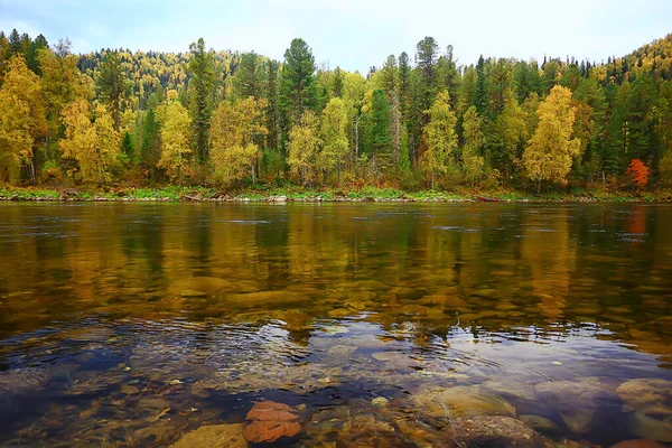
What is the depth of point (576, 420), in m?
3.573
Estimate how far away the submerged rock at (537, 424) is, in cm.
352.9
